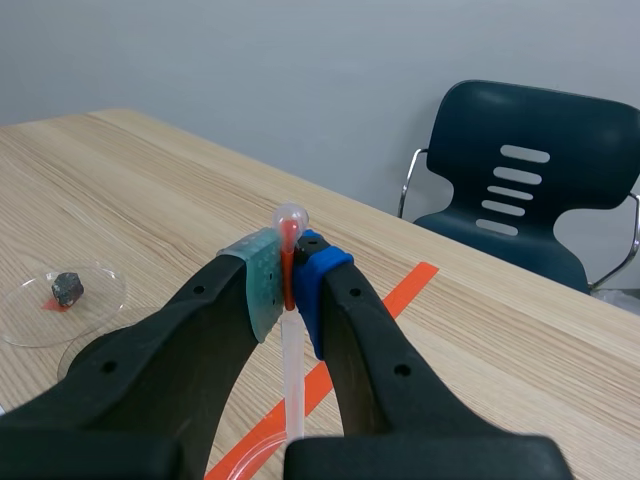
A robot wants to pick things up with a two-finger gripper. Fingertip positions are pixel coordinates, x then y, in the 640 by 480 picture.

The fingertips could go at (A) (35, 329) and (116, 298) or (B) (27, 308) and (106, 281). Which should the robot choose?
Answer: B

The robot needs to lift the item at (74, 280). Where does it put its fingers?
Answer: [[40, 306], [98, 287]]

